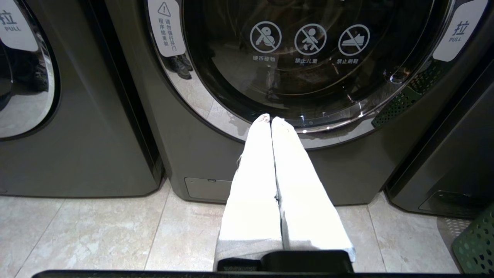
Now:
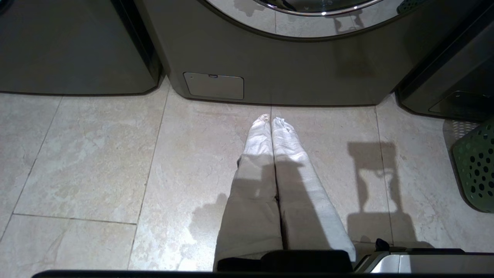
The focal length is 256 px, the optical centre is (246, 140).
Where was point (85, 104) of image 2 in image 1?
[86, 207]
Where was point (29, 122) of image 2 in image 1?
[25, 226]
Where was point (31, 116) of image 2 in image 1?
[29, 219]
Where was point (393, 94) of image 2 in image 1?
[382, 193]
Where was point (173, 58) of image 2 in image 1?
[176, 165]
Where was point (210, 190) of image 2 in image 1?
out of view
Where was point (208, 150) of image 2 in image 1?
[204, 254]
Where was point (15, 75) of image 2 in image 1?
[27, 180]
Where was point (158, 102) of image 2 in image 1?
[157, 204]
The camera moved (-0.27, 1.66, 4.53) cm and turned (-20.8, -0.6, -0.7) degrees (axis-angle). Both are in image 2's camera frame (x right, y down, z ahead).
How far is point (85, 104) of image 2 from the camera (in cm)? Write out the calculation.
In image 1: (86, 207)
Lens distortion: small
Corrected for the turn = (86, 207) rotated by (20.8, 0.6, 0.7) degrees = (94, 110)
Shift in x = 94 - 85 = 9 px, too small to triangulate
Estimated depth ≈ 78.6 cm
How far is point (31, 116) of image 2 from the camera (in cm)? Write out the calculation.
In image 1: (29, 219)
Lens distortion: small
Corrected for the turn = (29, 219) rotated by (20.8, 0.6, 0.7) degrees = (42, 121)
Shift in x = 42 - 31 = 11 px
Pixels from centre = 42 - 246 = -204 px
Depth = (focal length · move right - pixels from centre · move ahead) / shift = (256 · (-0.27) - (-204) · 4.53) / 11 = (-69.12 - (-924.12)) / 11 = 855 / 11 = 77.7 cm
